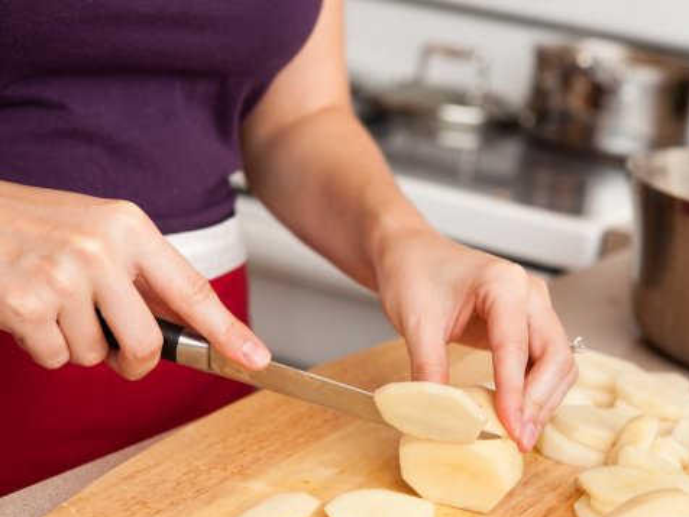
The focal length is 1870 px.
the cooking pot in background at pixel x=610, y=97 z distance from camera - 207cm
